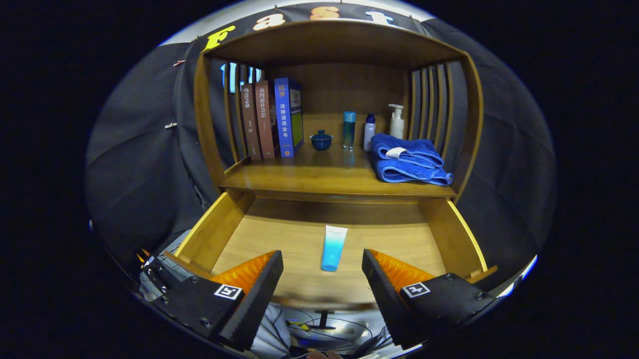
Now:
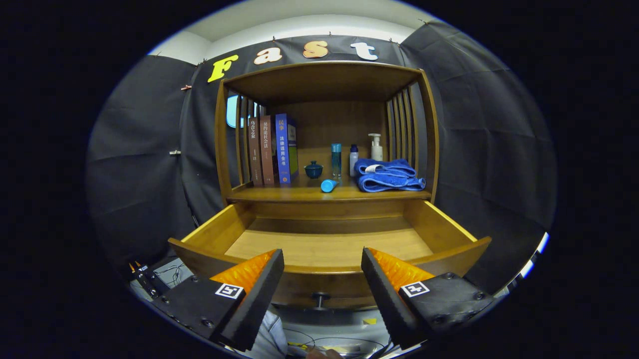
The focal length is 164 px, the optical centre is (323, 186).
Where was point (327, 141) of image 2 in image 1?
[339, 107]
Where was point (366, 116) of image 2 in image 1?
[386, 84]
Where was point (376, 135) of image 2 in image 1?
[398, 107]
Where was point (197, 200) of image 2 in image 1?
[198, 169]
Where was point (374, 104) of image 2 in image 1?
[395, 72]
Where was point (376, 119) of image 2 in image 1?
[398, 88]
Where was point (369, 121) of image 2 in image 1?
[389, 90]
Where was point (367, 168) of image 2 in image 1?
[389, 152]
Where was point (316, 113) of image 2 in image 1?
[325, 75]
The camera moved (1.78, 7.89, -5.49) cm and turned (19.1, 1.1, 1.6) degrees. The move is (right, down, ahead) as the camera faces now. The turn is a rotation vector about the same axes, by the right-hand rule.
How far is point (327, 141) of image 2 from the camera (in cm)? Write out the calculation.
Same point in image 1: (339, 107)
Lens distortion: too large to triangulate
Estimated depth ≈ 67.8 cm
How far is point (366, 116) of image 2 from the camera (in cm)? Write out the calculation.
Same point in image 1: (386, 84)
Lens distortion: too large to triangulate
Estimated depth ≈ 63.5 cm
